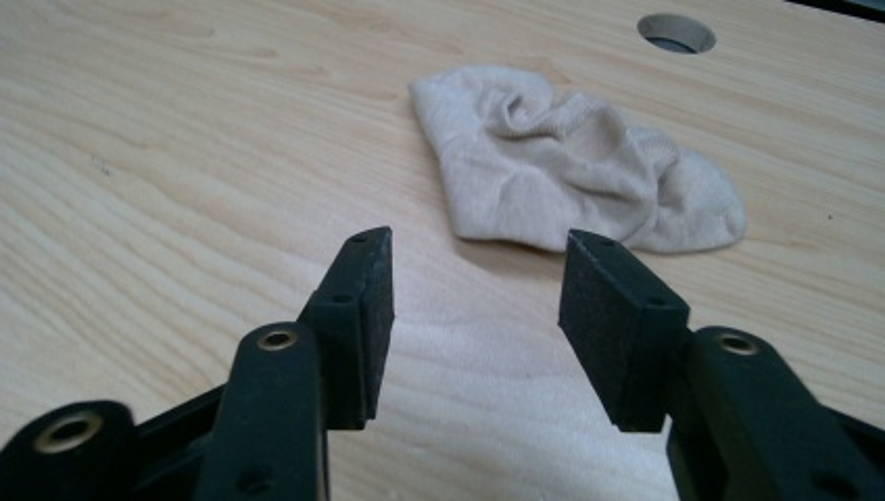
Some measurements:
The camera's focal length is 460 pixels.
[request] Depth reading at the crumpled beige fabric sock? (Unit: cm)
[reply] 18.1
[request] Please tell me how long the crumpled beige fabric sock is. (Unit: cm)
[reply] 13.6
